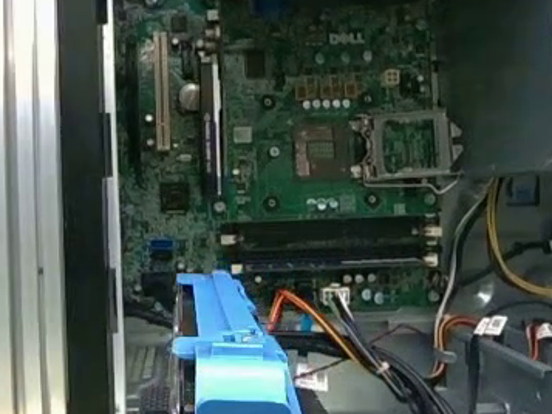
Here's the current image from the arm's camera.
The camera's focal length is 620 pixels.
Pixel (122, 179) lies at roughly forty-four centimetres from the camera.
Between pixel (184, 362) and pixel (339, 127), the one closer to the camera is pixel (184, 362).
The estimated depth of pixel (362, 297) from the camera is forty-six centimetres.
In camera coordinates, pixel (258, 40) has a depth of forty-six centimetres.
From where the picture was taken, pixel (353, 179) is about forty-seven centimetres away.
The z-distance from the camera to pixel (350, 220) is forty-six centimetres.
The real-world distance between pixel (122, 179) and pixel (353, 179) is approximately seventeen centimetres.
